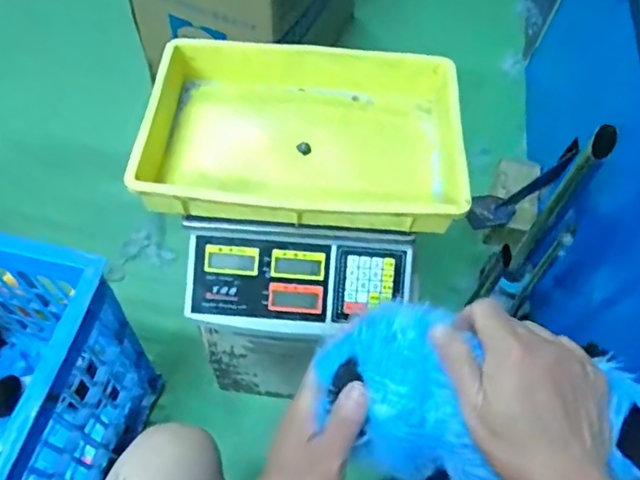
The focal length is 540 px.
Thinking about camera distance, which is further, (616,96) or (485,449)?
(616,96)

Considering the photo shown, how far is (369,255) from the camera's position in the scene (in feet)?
2.060

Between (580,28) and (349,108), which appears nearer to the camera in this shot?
(349,108)

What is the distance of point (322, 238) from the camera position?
0.624 meters

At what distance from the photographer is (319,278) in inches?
24.66

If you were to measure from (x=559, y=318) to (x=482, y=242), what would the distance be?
24.2 cm

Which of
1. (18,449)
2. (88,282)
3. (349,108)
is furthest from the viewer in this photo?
(349,108)

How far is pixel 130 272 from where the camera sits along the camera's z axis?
1.134 m

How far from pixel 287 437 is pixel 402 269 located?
27.7cm

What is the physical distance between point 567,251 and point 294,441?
0.807m

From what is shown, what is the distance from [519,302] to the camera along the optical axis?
1006 mm

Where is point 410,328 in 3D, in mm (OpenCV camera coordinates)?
(65, 64, 384)

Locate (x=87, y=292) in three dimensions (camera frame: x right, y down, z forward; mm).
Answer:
(-269, 61, 621)

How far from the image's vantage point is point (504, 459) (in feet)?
1.084

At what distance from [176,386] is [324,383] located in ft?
2.432

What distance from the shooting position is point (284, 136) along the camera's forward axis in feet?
2.160

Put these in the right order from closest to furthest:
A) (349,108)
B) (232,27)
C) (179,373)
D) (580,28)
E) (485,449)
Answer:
(485,449) < (349,108) < (179,373) < (232,27) < (580,28)

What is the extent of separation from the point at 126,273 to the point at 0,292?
0.340 meters

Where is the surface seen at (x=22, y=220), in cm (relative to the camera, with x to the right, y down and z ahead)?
(-91.3, -6.0, 164.3)

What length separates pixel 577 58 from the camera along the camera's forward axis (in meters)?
1.307

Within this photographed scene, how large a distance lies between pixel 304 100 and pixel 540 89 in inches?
36.66

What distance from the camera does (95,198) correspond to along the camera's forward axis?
1.885m

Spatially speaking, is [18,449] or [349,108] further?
[349,108]
